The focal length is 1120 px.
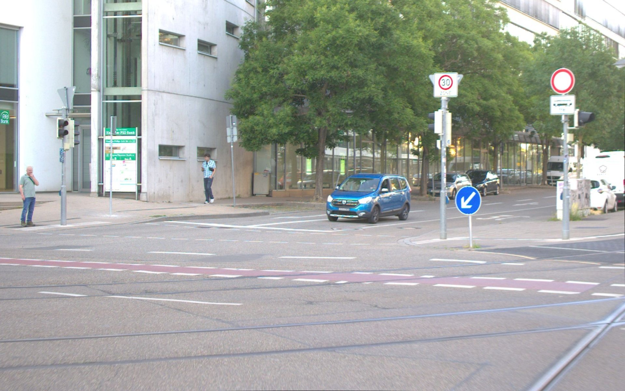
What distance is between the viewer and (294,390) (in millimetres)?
8422

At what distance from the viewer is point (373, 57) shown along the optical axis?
142 ft

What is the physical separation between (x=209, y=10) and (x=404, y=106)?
8769 mm

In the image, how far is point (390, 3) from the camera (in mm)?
44577

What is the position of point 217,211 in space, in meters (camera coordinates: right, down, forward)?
(-3.50, 0.75, 41.88)

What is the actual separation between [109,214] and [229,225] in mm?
4109

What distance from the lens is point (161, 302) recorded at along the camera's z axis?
1441 centimetres

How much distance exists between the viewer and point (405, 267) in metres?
20.0

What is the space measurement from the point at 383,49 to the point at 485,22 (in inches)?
570

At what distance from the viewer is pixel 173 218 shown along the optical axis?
123 ft

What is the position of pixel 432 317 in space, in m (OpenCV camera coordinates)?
(1.40, 1.43, 12.75)

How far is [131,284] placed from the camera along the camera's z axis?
54.0ft

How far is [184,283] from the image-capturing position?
1686cm

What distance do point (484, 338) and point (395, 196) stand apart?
2735 cm

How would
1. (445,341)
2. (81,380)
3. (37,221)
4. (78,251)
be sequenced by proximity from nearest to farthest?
1. (81,380)
2. (445,341)
3. (78,251)
4. (37,221)

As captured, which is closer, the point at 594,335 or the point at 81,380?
the point at 81,380

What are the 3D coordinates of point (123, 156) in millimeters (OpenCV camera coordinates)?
(-6076, -1135, 36343)

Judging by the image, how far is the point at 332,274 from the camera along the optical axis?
1884 centimetres

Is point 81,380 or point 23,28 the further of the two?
point 23,28

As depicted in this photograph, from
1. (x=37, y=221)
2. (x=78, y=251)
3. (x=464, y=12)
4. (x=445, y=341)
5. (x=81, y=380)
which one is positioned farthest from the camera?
(x=464, y=12)

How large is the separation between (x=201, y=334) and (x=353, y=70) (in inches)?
1261

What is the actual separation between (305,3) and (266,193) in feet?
35.9

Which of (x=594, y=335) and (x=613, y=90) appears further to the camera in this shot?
(x=613, y=90)
